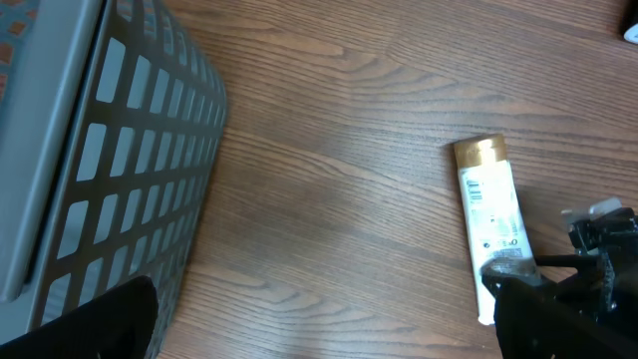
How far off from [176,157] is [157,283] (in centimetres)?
11.7

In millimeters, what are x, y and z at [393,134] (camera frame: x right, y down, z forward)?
(82, -53, 365)

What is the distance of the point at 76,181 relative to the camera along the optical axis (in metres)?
0.137

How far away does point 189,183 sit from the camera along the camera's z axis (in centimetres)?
28.4

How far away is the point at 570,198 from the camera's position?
0.360 meters

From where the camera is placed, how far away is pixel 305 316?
386 mm

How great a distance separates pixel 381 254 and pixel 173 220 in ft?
0.743

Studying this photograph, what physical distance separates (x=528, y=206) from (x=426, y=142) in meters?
0.138

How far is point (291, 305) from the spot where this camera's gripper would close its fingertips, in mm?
315

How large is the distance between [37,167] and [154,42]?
8.7cm

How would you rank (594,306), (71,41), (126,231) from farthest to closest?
(594,306), (126,231), (71,41)

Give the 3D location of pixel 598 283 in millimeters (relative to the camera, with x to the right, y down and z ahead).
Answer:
(217, 80, 250)

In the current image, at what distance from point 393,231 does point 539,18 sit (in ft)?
0.931

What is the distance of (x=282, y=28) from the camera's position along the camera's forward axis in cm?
36.4

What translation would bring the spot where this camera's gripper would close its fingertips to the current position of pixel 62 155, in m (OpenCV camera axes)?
(-0.097, -0.043, 0.027)

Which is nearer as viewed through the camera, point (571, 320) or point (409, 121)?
point (571, 320)

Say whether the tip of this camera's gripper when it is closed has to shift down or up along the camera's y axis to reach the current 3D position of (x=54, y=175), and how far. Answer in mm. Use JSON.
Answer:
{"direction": "up", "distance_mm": 36}

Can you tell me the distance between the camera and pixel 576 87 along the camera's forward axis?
1.155 ft

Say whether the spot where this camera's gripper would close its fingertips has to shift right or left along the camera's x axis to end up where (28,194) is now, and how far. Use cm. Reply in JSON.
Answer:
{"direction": "left", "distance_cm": 9.9}

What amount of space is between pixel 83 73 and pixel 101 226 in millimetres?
82

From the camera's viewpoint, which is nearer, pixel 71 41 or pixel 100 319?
pixel 100 319

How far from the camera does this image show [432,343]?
1.247 ft

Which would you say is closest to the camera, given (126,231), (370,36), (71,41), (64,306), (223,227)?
(71,41)

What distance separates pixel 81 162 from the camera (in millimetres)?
137

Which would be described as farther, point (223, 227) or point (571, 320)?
point (223, 227)

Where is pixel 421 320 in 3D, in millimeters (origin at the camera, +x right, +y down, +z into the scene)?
(118, 164, 379)

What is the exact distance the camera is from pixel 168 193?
0.792 ft
